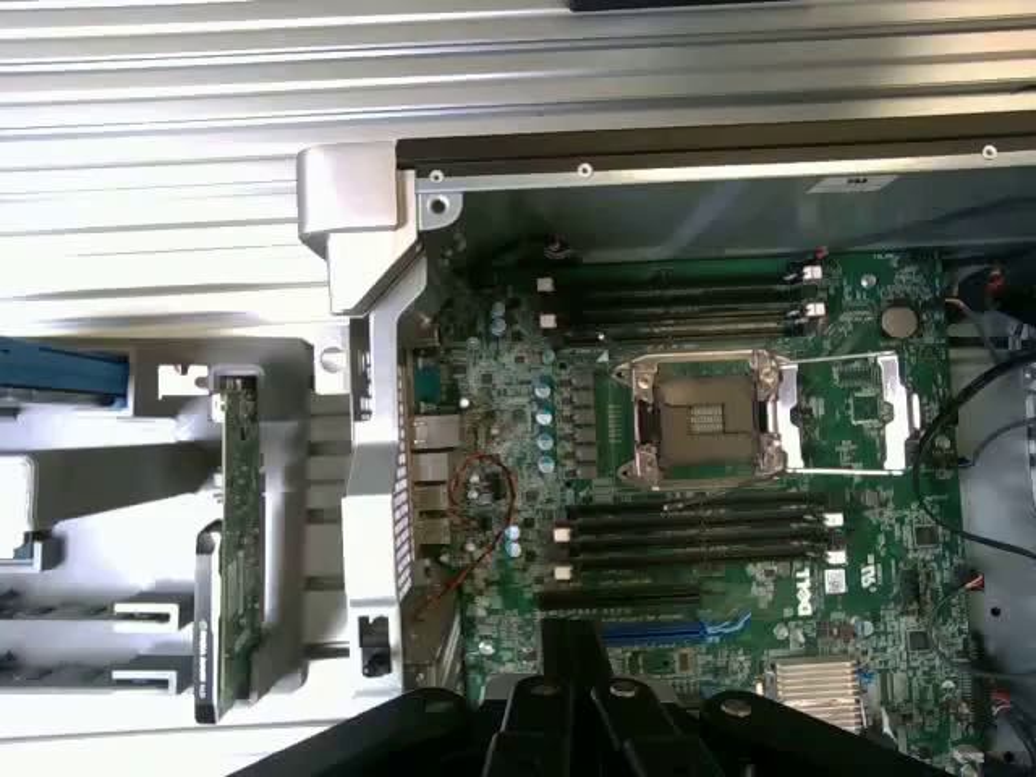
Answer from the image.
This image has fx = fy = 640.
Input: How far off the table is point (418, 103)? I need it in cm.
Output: 0.0 centimetres
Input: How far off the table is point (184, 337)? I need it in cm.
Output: 0.0 centimetres
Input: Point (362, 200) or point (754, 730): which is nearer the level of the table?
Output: Point (362, 200)
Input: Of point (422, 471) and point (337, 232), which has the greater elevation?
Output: Point (337, 232)
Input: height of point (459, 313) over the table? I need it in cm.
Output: 1.6 centimetres
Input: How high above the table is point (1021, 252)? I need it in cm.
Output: 1.6 centimetres
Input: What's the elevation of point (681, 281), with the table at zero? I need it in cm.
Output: 1.5 centimetres
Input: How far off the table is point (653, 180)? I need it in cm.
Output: 16.5 centimetres
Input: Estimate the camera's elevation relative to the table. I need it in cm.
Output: 37.8 centimetres
